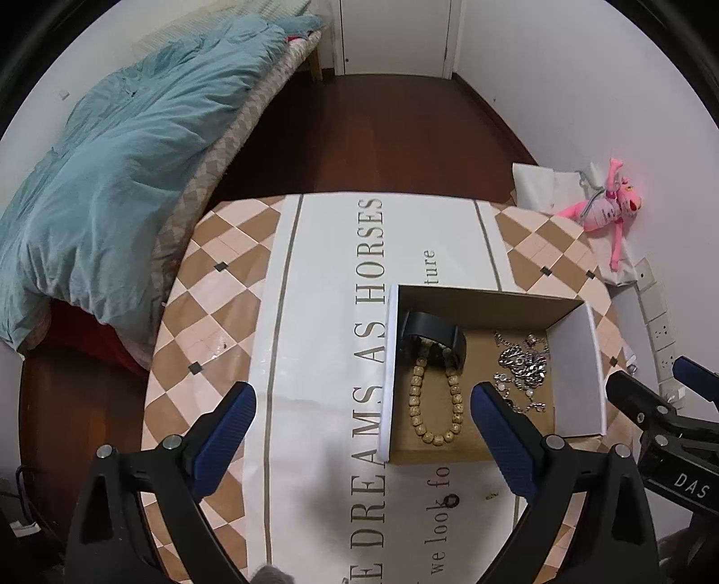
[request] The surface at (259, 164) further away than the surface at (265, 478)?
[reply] yep
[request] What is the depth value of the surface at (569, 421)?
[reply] 18.0 cm
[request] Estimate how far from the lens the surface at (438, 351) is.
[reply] 23.6 cm
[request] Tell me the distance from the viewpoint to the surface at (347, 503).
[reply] 18.3 cm
